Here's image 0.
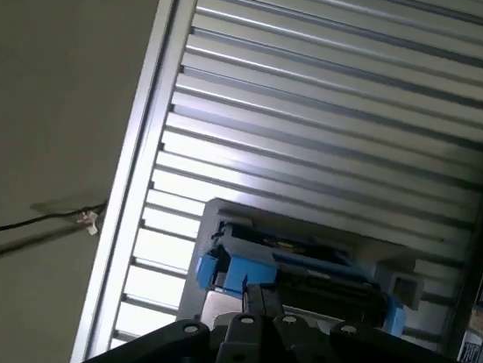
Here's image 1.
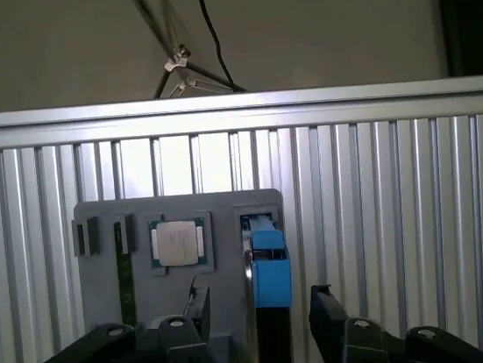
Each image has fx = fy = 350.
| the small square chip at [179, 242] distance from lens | 32.6 cm |
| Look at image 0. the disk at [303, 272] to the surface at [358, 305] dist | 3.5 cm |
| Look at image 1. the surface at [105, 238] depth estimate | 33.2 cm |
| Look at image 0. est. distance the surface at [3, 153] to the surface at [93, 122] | 31.4 cm |
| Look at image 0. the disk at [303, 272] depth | 20.1 cm |
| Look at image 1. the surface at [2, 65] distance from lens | 116.0 cm |
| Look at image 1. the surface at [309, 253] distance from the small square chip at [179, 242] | 12.8 cm |
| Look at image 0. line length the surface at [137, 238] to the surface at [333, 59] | 26.6 cm |
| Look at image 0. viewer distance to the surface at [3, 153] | 111.1 cm |
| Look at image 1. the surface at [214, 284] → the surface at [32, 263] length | 18.6 cm |
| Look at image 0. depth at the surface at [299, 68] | 35.0 cm |
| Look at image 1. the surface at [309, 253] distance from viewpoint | 34.6 cm |
